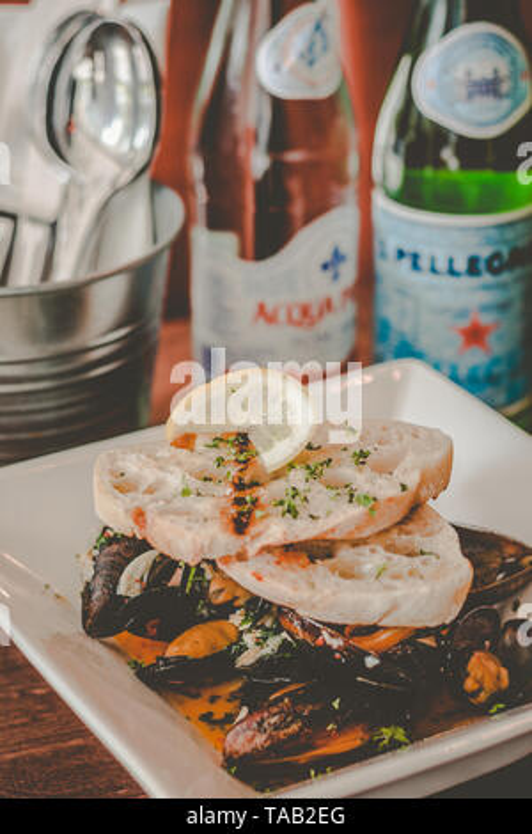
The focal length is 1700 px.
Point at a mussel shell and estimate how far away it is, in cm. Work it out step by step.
Position in the image: (344, 657)
Edge pixels: (281, 621), (412, 691)
Apparent size = √((412 − 281)² + (691 − 621)²) = 149 px
Real size ≈ 4.7 cm
Distance = focal length × real size / apparent size = 1700 × 4.7 / 149 = 53.6 cm
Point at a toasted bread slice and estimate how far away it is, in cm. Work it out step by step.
Position in the image: (265, 506)
Edge pixels: (98, 506), (449, 474)
Apparent size = √((449 − 98)² + (506 − 474)²) = 352 px
Real size ≈ 12.0 cm
Distance = focal length × real size / apparent size = 1700 × 12.0 / 352 = 58.0 cm
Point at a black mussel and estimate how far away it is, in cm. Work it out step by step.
Position in the image: (309, 726)
Edge pixels: (226, 742), (401, 708)
Apparent size = √((401 − 226)² + (742 − 708)²) = 178 px
Real size ≈ 5.6 cm
Distance = focal length × real size / apparent size = 1700 × 5.6 / 178 = 53.5 cm
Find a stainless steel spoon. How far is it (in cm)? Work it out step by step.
Position in the image: (100, 126)
Edge pixels: (71, 279), (119, 22)
Apparent size = √((119 − 71)² + (279 − 22)²) = 261 px
Real size ≈ 11.4 cm
Distance = focal length × real size / apparent size = 1700 × 11.4 / 261 = 74.3 cm
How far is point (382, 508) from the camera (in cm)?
56.6
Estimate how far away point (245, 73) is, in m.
0.80
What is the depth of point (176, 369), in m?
0.85
